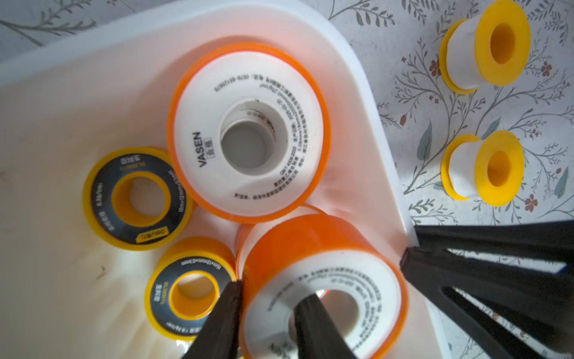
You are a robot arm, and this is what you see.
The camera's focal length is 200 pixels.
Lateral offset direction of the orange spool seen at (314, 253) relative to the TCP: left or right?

Right.

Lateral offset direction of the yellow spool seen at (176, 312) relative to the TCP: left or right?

Left.

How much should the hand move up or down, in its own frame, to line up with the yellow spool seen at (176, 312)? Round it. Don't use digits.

Down: three centimetres.

